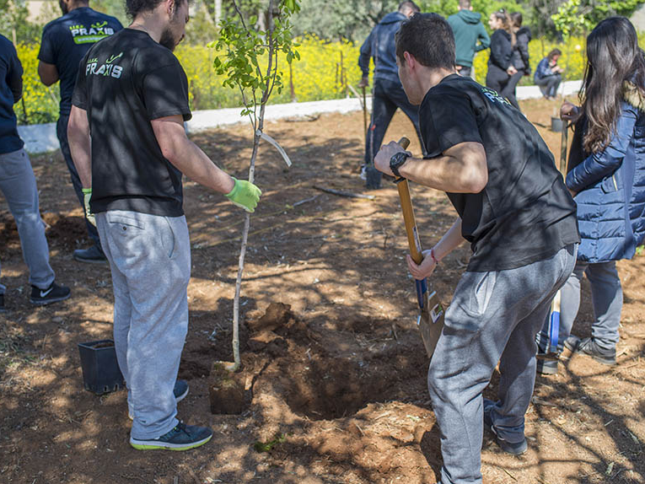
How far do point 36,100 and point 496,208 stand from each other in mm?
10117

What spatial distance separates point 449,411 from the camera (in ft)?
7.20

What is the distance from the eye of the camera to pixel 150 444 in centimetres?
272

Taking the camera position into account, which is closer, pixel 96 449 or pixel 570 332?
pixel 96 449

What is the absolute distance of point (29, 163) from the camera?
4117mm

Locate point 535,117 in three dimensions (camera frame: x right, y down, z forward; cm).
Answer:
(367, -214, 1077)

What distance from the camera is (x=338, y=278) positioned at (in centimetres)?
455

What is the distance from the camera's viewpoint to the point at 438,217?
592cm

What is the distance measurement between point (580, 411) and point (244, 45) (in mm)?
2362

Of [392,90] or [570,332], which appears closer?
[570,332]

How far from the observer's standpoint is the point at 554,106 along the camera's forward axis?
11145mm

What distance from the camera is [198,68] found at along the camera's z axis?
475 inches

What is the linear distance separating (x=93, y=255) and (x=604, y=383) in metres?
3.68

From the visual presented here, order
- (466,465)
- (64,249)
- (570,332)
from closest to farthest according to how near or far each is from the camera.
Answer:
(466,465)
(570,332)
(64,249)

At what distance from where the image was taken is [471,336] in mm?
2114

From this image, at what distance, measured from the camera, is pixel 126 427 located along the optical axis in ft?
9.61

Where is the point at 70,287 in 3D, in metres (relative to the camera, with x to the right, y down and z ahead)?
(-1.75, 0.32, 4.42)

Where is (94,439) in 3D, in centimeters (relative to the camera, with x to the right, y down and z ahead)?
(-102, 89, 286)

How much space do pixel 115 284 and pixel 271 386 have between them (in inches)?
37.9

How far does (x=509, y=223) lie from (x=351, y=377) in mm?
1580

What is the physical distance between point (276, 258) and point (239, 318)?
1.07m

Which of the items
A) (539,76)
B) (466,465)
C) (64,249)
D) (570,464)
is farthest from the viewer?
(539,76)

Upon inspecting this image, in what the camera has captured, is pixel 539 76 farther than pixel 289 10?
Yes
